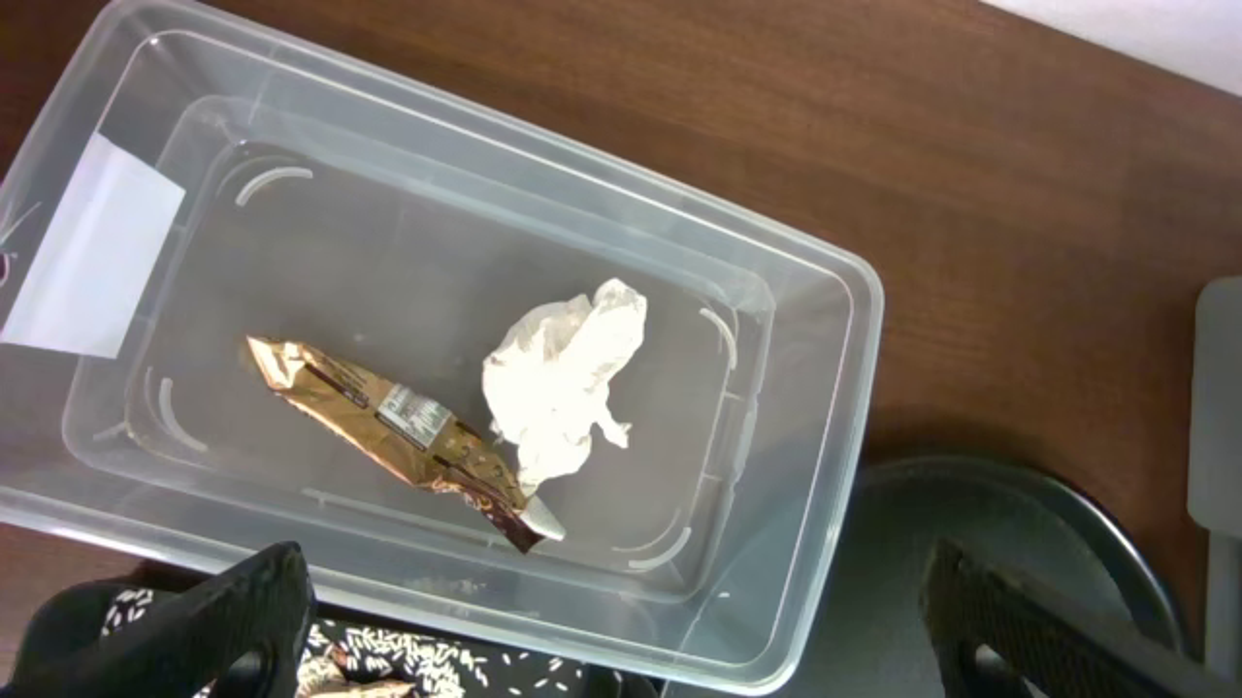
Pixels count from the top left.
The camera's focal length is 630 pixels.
Give me a length estimate for the gold-brown wrapper. In mm, please. Reply in plain English.

About 145 mm.

Is the gold-brown wrapper small enough across to fit a 20 mm opening?

no

Quick one: depth of the gold-brown wrapper (mm)? Reply in plain English.

The gold-brown wrapper sits about 297 mm away.

